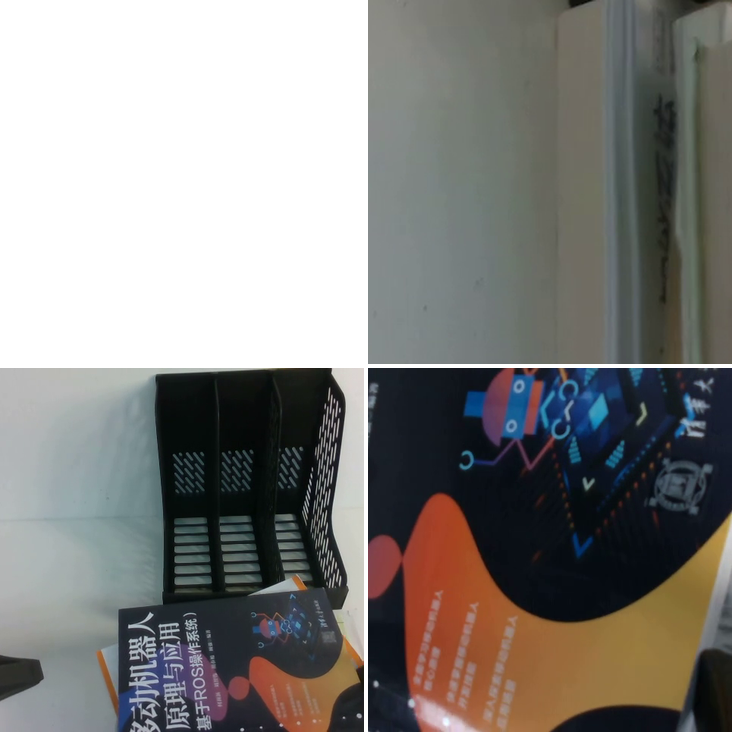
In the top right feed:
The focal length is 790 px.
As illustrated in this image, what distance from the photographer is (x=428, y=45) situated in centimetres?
29.3

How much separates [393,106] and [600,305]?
10.7 centimetres

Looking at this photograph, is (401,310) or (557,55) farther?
(557,55)

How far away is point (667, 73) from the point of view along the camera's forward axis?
32.2 cm

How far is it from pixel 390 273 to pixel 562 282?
0.080m

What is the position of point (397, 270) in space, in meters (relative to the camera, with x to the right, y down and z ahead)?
(-0.051, 0.030, 0.266)

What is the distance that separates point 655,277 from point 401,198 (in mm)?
100

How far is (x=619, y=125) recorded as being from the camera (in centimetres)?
30.5

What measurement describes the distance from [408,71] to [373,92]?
0.018m

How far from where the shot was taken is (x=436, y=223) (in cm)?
28.1

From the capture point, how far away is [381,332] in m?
0.257

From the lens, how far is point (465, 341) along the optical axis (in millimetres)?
283

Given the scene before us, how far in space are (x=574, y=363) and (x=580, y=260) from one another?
41mm

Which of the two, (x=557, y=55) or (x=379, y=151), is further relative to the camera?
(x=557, y=55)

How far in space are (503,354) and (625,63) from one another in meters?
0.122

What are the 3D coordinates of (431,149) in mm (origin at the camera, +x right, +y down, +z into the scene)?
(-43, -12, 285)

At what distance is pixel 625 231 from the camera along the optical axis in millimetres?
295

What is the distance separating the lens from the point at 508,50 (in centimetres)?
32.6

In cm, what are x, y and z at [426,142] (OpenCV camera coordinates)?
(-4.4, -1.4, 28.4)

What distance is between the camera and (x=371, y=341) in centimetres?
25.4
